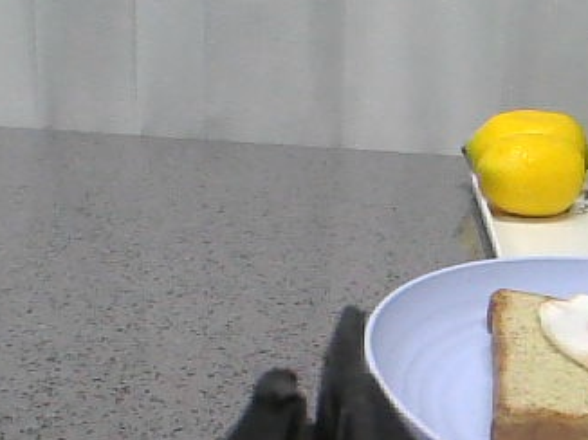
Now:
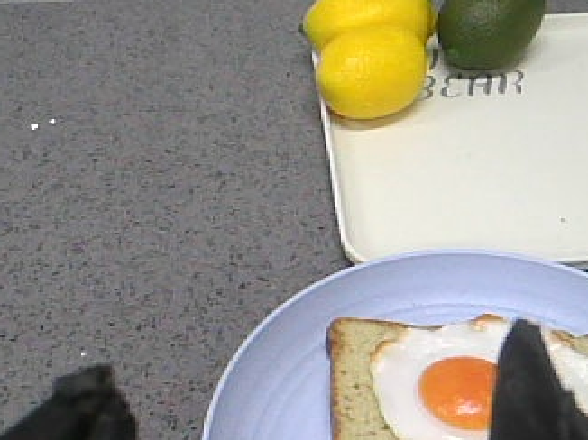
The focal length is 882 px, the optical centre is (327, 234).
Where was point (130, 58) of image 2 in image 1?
[301, 174]
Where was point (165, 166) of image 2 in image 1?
[328, 227]
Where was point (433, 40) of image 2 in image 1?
[586, 186]
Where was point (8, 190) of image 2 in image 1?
[184, 225]
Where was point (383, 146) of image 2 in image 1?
[539, 235]
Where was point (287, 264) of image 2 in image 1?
hidden
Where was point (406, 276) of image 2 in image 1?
[572, 277]
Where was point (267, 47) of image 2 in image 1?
[427, 180]
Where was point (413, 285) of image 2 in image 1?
[579, 287]
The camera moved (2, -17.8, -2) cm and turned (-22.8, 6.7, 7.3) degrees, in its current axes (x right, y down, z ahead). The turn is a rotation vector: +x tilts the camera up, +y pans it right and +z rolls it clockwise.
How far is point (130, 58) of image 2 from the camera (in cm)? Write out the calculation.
Match in image 1: (301, 174)
Lens distortion: small
Corrected for the turn = (301, 174) rotated by (22.8, -6.7, -7.3) degrees = (154, -200)
Disparity in y = -200 − 58 = -258 px
Pixels from centre = -200 − 234 = -434 px
Depth = (focal length × move down − pixels from centre × move ahead) / disparity = (882 × (-17.8) − (-434) × (-2)) / (-258) = (-15699.6 − 868) / (-258) = -16567.6 / (-258) = 64.2 cm
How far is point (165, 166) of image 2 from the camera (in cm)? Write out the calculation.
Match in image 1: (328, 227)
Lens distortion: small
Corrected for the turn = (328, 227) rotated by (22.8, -6.7, -7.3) degrees = (194, -139)
Disparity in y = -139 − 166 = -305 px
Pixels from centre = -139 − 234 = -373 px
Depth = (focal length × move down − pixels from centre × move ahead) / disparity = (882 × (-17.8) − (-373) × (-2)) / (-305) = (-15699.6 − 746) / (-305) = -16445.6 / (-305) = 53.9 cm
